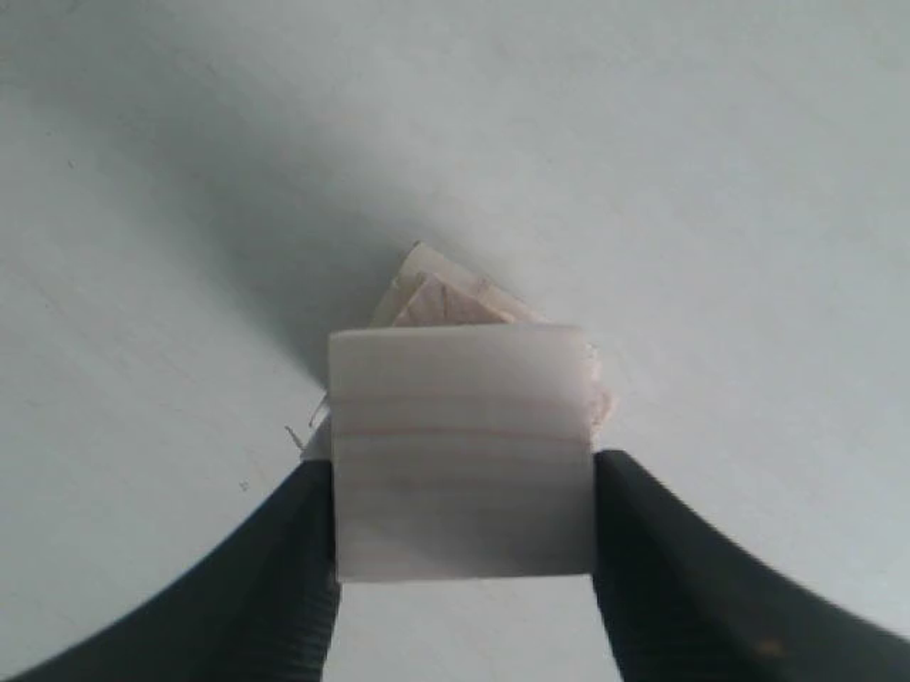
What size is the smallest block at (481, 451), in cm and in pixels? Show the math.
Actual size ≈ 4.2 cm
Edge pixels: (331, 457), (594, 447)
Apparent size = √((594 - 331)² + (457 - 447)²) = 263 px
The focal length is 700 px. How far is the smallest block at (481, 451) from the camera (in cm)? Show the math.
Depth = focal length · actual size / apparent size = 700 · 4.2 / 263 = 11.2 cm
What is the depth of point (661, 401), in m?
0.340
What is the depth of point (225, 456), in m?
0.335
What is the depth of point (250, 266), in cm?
33.5
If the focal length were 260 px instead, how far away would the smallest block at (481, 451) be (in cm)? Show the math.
Depth = focal length · actual size / apparent size = 260 · 4.2 / 263 = 4.2 cm
